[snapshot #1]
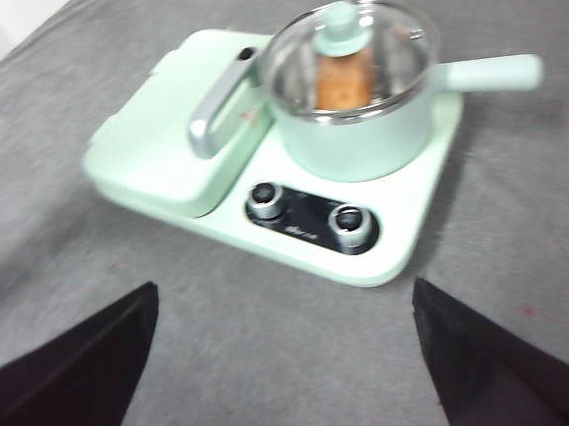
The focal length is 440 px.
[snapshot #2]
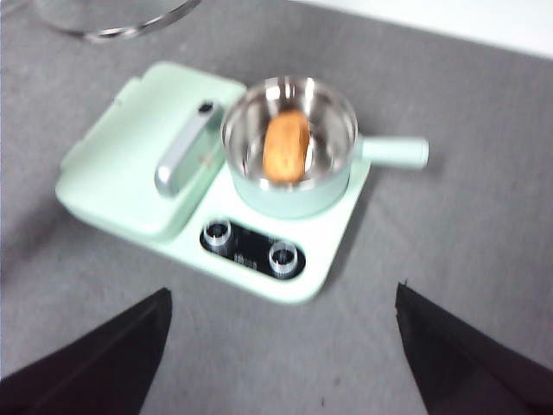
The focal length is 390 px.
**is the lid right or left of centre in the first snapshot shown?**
right

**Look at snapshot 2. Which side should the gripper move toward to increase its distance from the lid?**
right

